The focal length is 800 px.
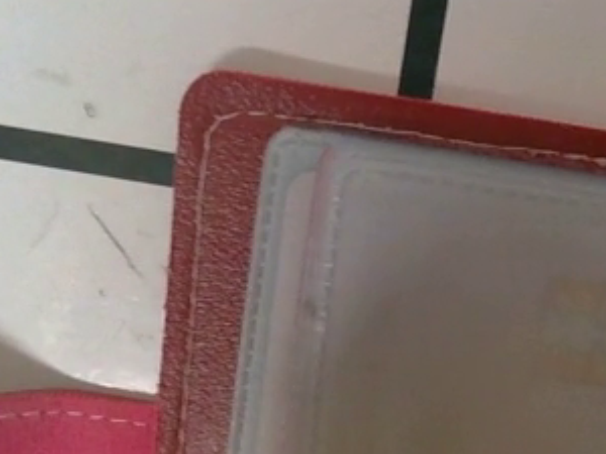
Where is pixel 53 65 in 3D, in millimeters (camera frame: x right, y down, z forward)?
(-28, -18, 96)

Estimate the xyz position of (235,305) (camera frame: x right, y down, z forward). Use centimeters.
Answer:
(-0.8, 0.9, 9.2)

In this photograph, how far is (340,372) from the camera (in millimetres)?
85

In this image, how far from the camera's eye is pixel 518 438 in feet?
0.267

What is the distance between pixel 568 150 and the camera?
8.4 cm

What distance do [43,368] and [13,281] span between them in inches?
0.45

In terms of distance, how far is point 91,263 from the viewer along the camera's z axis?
10.0 cm

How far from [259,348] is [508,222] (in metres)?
0.031

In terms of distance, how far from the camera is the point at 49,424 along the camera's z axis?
102mm

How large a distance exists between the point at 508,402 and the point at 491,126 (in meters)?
0.030

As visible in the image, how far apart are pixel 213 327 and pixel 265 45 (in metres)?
0.032

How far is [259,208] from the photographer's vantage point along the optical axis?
0.090 meters

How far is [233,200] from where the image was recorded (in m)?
0.091

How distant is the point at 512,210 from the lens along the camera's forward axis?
8.2cm

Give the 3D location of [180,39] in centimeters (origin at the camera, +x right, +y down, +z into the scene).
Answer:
(-1.3, -2.1, 9.3)

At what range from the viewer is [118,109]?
0.096m

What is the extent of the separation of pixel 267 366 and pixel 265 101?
0.029m
